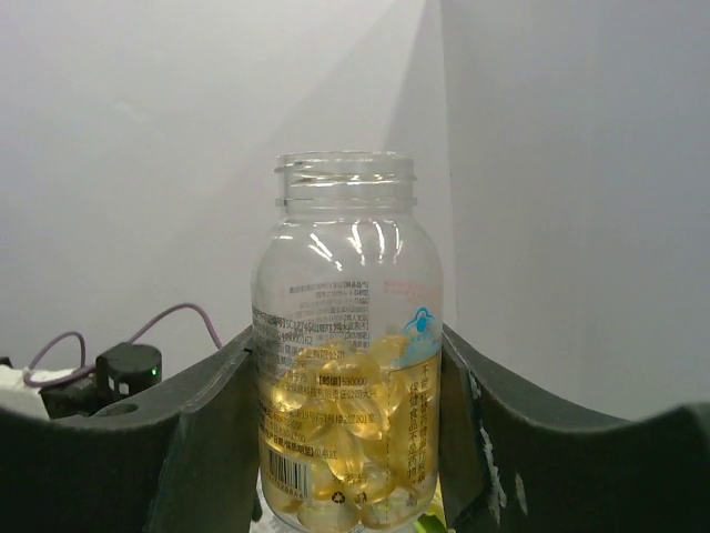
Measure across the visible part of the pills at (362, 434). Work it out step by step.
Actual span ≈ 4.5 cm
Opposite edges: (260, 434), (437, 434)
Apparent span = 437 − 260 = 177 px
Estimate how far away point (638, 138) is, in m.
0.499
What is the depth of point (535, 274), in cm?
68.4
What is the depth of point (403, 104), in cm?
70.3
